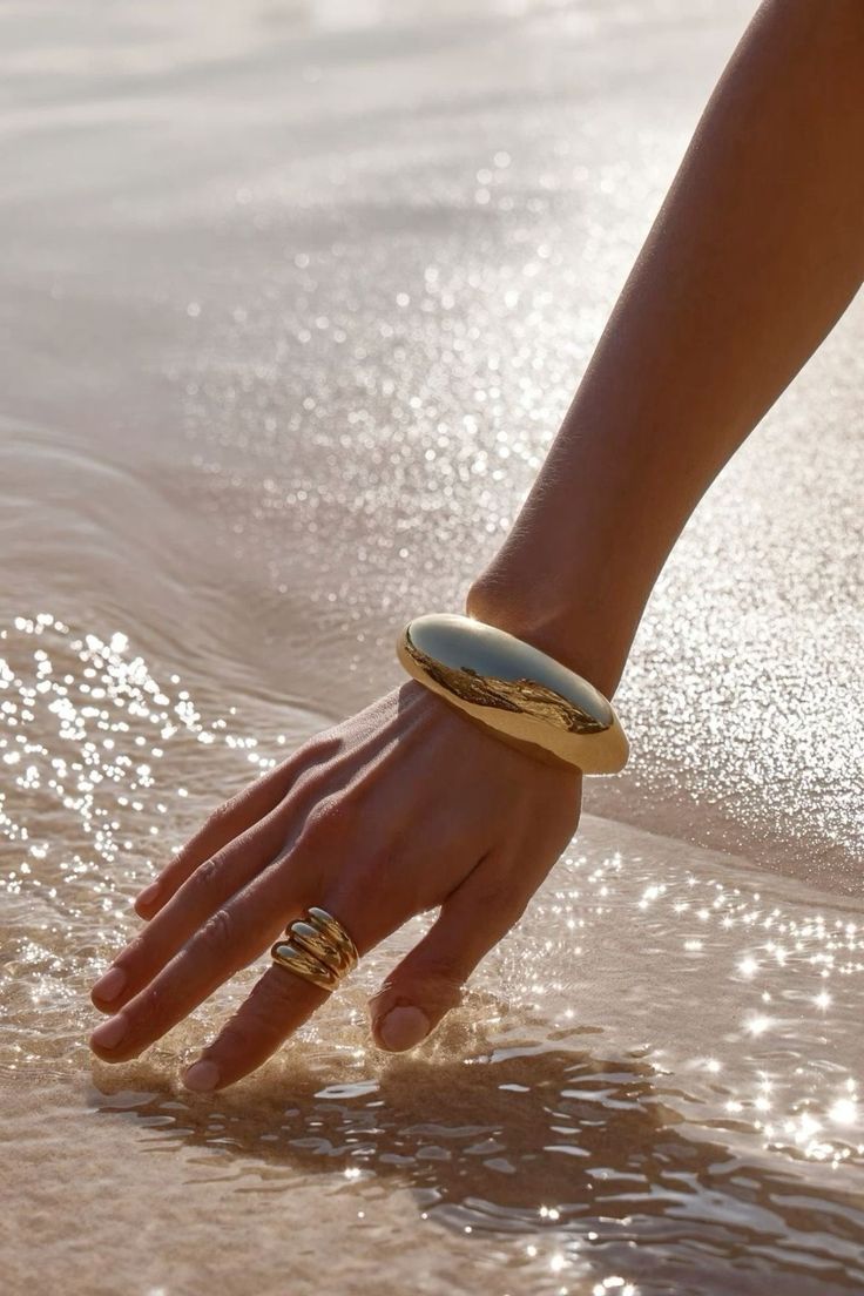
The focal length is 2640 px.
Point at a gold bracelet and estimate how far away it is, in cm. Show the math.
Pixel: (513, 689)
Edges: (407, 627), (627, 755)
Apparent size = √((627 - 407)² + (755 - 627)²) = 255 px
Physical size ≈ 7.8 cm
Depth = focal length · physical size / apparent size = 2640 · 7.8 / 255 = 80.8 cm
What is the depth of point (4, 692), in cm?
106.1
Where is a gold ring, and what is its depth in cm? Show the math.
Pixel: (316, 949)
Edges: (285, 935), (355, 966)
Apparent size = √((355 - 285)² + (966 - 935)²) = 77 px
Physical size ≈ 2.3 cm
Depth = focal length · physical size / apparent size = 2640 · 2.3 / 77 = 78.9 cm
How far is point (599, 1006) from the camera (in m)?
0.849
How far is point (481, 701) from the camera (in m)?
0.808
